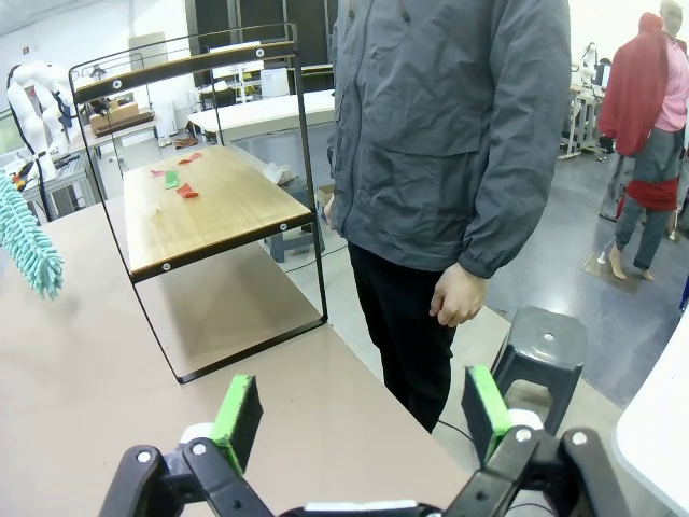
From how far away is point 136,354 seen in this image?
468mm

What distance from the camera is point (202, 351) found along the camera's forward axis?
1.561ft

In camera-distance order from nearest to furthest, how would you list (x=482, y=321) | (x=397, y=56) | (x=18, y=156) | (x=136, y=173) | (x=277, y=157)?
(x=397, y=56) → (x=136, y=173) → (x=482, y=321) → (x=18, y=156) → (x=277, y=157)

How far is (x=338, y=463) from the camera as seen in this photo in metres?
0.340

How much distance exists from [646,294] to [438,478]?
2.120 metres

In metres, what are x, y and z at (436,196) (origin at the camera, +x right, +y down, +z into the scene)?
(0.138, -0.110, 0.568)

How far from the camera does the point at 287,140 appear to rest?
315.3 centimetres

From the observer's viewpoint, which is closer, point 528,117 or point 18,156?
point 528,117

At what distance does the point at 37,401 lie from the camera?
1.265ft

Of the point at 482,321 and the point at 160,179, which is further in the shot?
the point at 482,321

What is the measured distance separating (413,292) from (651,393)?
0.448 m

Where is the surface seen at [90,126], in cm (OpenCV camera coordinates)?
(-169.2, -95.2, 207.4)

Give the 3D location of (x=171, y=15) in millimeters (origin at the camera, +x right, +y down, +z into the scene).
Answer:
(-2763, -4052, 4818)

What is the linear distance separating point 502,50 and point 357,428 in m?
0.484

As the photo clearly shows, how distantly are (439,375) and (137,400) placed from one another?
25.02 inches

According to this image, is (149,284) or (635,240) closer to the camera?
(149,284)

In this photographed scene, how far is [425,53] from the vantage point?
46.4 centimetres

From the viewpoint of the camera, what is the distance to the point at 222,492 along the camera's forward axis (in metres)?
0.080

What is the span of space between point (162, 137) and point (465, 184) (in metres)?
6.089

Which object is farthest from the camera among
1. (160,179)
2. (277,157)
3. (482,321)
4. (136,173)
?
(277,157)

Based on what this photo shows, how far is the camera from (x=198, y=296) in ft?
1.886

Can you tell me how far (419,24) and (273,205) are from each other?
12.53 inches

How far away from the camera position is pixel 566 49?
378 millimetres
